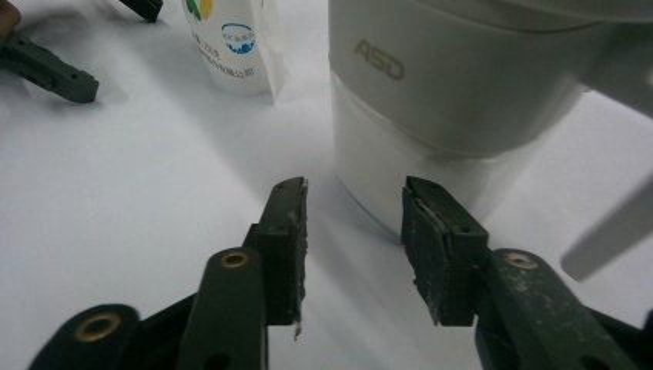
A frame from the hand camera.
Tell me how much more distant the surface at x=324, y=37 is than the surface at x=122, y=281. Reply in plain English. Depth-wise, the surface at x=324, y=37 exceeds the surface at x=122, y=281 by 9.0 cm.
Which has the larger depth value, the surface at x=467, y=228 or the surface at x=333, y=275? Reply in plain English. Checking the surface at x=467, y=228 against the surface at x=333, y=275, the farther from the camera turns out to be the surface at x=333, y=275.
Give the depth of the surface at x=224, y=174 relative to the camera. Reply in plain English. The surface at x=224, y=174 appears at a camera distance of 17.5 cm.
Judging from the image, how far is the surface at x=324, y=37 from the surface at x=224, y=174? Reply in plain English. Straight-line distance, the surface at x=324, y=37 to the surface at x=224, y=174: 12.7 cm.
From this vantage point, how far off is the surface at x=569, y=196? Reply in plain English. From where the picture was taken, the surface at x=569, y=196 is about 15.8 cm away.
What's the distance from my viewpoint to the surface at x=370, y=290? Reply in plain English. The camera is separated from the surface at x=370, y=290 by 13.9 cm.
